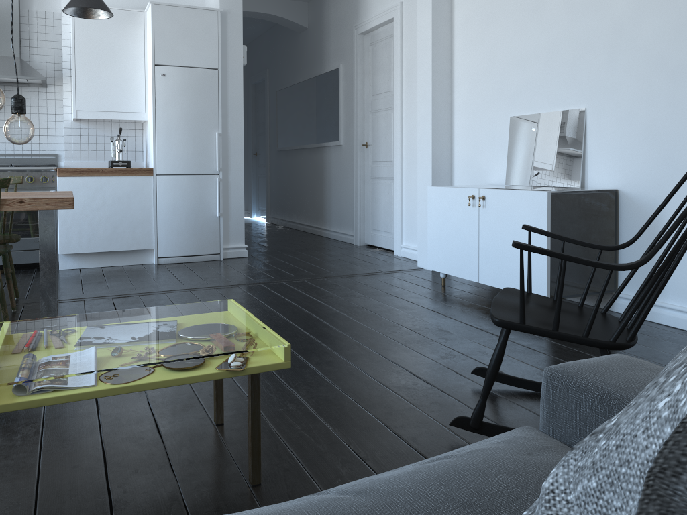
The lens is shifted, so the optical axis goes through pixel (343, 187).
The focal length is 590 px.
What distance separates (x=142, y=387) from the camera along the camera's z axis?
55.2 inches

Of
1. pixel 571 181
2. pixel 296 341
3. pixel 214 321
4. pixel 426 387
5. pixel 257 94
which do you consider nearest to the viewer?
pixel 426 387

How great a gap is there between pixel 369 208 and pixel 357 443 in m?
4.71

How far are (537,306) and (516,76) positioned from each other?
8.44ft

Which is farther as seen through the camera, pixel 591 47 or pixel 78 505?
pixel 591 47

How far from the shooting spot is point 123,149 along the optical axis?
222 inches

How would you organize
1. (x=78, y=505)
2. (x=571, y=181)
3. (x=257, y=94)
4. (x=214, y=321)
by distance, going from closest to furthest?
1. (x=78, y=505)
2. (x=571, y=181)
3. (x=214, y=321)
4. (x=257, y=94)

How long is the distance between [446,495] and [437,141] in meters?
4.23

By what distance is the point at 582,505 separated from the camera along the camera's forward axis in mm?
459

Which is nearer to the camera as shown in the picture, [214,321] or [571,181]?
[571,181]

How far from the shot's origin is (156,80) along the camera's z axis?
534 cm

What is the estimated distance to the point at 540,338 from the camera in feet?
9.81

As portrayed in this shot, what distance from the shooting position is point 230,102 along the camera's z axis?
5698mm

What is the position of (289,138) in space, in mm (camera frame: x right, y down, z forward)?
(-787, -709, 8607)

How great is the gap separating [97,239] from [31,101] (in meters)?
1.61

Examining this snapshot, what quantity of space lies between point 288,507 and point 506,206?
2.92 meters

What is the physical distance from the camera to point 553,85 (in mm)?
3960

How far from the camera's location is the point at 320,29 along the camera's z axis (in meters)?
7.55

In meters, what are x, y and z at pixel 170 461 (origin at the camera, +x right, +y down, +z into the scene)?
(-0.51, 0.81, 1.75)

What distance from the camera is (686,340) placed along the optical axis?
2.94m

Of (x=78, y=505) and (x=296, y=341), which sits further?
(x=296, y=341)

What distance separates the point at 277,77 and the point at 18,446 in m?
7.69

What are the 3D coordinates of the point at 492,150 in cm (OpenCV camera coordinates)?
(114, -28, 454)
